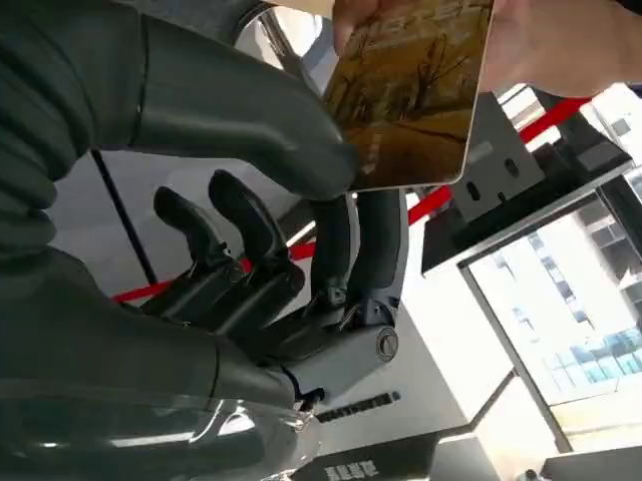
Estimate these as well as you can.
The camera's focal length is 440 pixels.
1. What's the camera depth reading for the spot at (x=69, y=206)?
210 cm.
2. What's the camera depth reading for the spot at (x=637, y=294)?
331 cm.
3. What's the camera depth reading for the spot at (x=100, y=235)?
256 cm.
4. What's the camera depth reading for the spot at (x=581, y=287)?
359 cm.
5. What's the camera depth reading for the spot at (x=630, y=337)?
342 cm.
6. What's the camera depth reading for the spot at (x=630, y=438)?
360 cm.
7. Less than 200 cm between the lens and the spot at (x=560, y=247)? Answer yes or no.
No.
